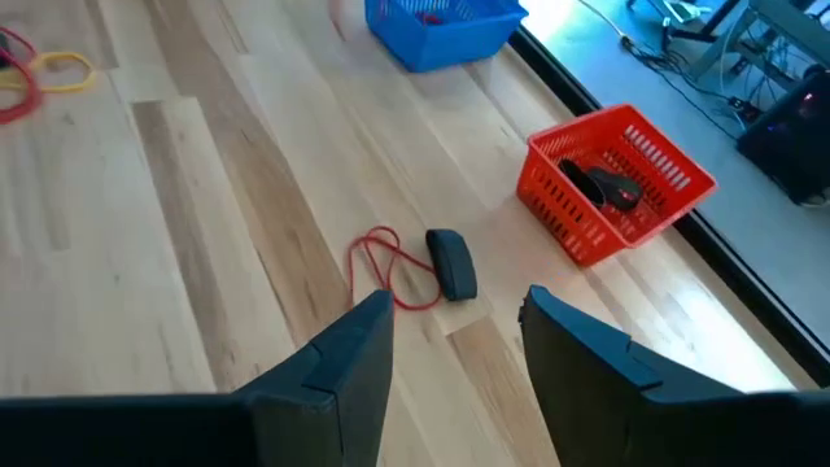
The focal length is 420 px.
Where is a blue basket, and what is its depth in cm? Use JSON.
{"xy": [436, 33], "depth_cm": 38.3}
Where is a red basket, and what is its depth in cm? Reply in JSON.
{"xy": [610, 140], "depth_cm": 41.3}
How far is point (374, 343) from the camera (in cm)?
7.5
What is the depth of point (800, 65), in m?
2.436
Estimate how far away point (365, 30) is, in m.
0.443
